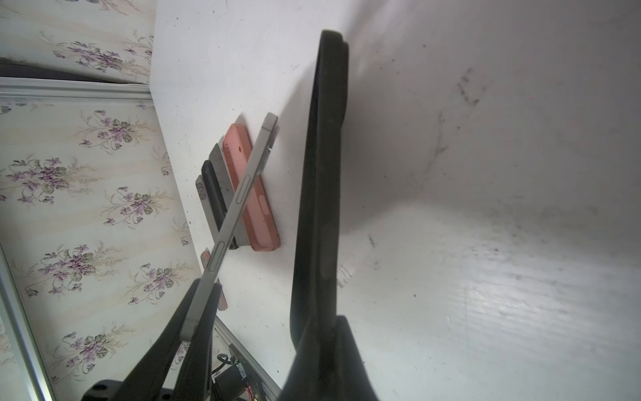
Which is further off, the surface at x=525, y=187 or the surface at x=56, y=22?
the surface at x=56, y=22

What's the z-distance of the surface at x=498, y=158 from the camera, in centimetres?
9.7 centimeters

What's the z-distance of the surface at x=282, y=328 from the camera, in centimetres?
32.3 centimeters

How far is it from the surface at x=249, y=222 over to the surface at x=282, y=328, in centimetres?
15.0 centimeters

